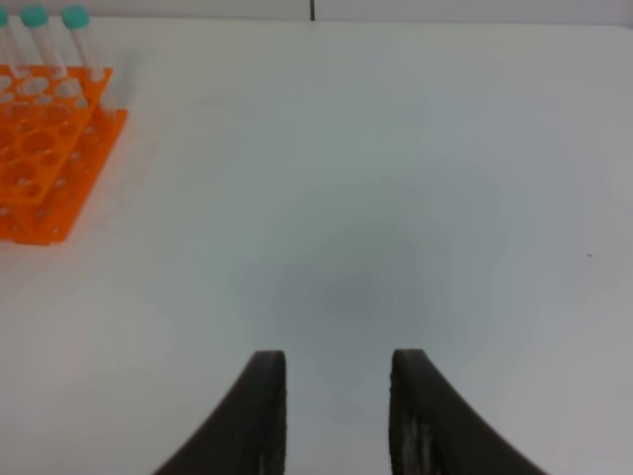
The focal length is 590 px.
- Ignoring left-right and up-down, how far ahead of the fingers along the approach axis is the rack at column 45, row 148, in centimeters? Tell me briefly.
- 34.3 cm forward.
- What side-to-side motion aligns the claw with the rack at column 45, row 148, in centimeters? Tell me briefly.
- Maybe 20.5 cm left.
